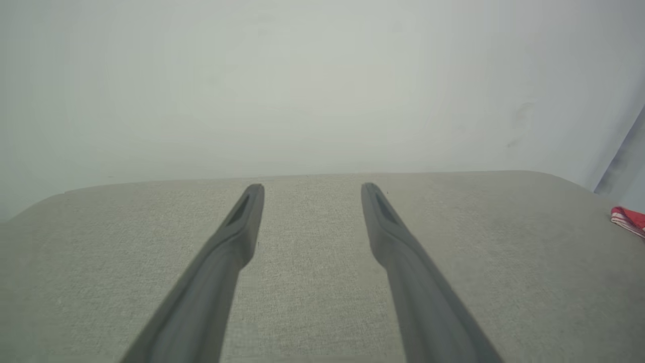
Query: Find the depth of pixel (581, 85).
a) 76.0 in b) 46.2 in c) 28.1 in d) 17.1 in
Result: c
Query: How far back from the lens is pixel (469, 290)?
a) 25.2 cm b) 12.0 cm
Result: a
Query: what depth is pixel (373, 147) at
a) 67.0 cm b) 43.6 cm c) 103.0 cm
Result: a
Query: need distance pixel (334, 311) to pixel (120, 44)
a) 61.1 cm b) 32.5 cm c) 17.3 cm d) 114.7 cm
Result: a
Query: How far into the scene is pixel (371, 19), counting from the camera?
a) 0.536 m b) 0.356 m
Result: a
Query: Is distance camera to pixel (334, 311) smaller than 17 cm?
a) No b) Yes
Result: a
